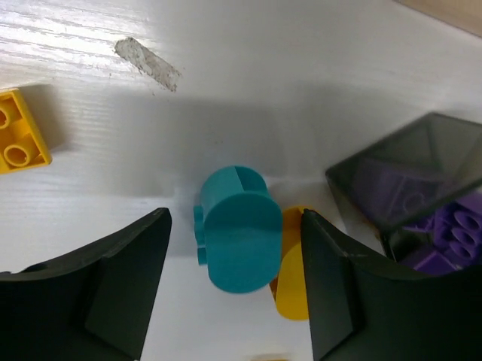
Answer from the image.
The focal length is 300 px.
Query: side-to-side offset of the yellow lego at column 24, row 150 from fingertips
A rough figure will do.
Result: 8 cm left
